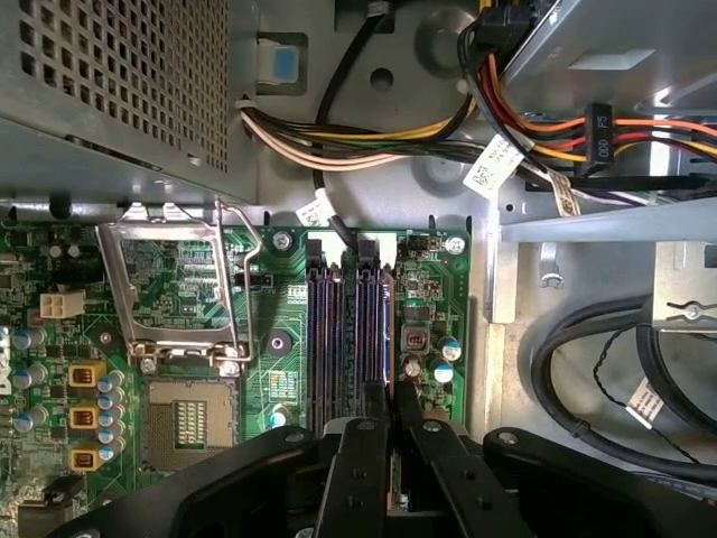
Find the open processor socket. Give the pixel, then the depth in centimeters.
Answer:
(185, 418), 19.2 centimeters

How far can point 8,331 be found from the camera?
191 mm

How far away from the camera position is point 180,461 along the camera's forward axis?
19.3 centimetres

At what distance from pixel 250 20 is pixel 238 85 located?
36 mm

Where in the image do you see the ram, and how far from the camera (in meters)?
(389, 335), 0.176 meters

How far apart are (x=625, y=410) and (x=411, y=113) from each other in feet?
0.548

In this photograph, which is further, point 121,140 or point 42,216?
point 42,216

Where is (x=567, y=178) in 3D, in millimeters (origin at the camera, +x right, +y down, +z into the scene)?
(76, -35, 161)

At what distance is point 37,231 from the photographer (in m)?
0.188

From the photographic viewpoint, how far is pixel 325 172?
0.631ft

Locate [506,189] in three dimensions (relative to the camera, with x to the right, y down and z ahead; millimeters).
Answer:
(63, -36, 189)

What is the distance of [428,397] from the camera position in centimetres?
18.5

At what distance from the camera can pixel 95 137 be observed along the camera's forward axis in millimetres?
79

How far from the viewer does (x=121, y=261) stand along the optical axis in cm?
16.9

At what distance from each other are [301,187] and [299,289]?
4.5 cm

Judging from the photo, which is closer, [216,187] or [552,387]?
[216,187]

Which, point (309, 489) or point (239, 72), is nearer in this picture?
point (309, 489)

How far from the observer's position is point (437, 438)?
0.367ft

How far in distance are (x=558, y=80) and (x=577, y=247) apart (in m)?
0.084
